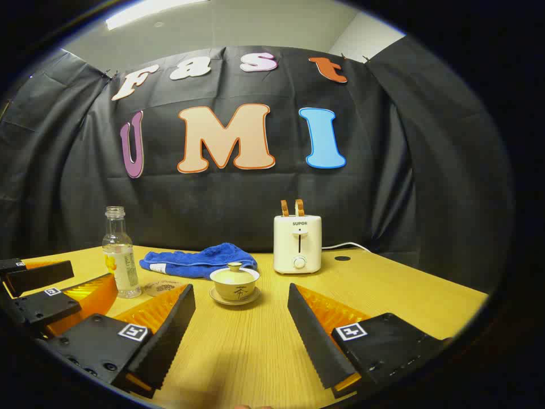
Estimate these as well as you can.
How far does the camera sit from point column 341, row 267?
It's about 48.5 centimeters away.
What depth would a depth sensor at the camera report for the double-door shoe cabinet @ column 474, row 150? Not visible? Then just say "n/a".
n/a
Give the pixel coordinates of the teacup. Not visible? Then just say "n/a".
column 234, row 286
